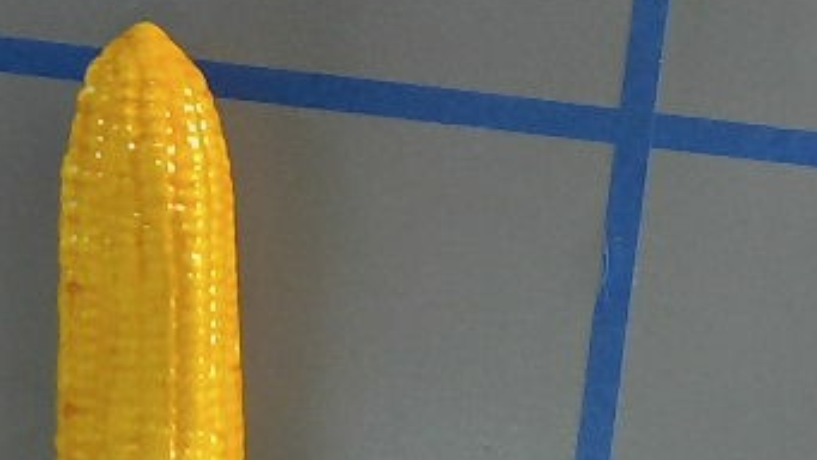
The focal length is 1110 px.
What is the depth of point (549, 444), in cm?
31.4
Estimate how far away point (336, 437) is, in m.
0.31
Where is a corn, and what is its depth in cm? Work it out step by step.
Pixel: (149, 384)
Opposite edges: (61, 292), (235, 292)
Size in pixels = 235 - 61 = 174 px
Physical size: about 4.3 cm
Depth = focal length * physical size / size in pixels = 1110 * 4.3 / 174 = 27.4 cm
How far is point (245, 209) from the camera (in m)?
0.31
